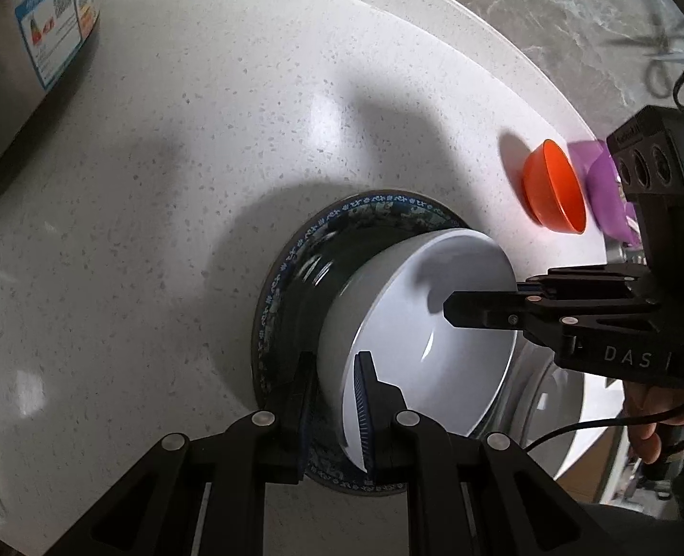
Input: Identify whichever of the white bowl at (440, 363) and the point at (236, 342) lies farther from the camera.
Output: As for the white bowl at (440, 363) and the point at (236, 342), the farther away is the white bowl at (440, 363).
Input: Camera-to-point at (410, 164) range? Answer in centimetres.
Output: The camera sees the point at (410, 164) at a depth of 20.0 centimeters.
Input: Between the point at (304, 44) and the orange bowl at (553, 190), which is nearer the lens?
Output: Depth-wise, of the orange bowl at (553, 190) and the point at (304, 44), the nearer is the point at (304, 44).
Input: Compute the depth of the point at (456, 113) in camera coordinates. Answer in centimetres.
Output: Along the camera's viewing axis, the point at (456, 113) is 23.9 centimeters out.
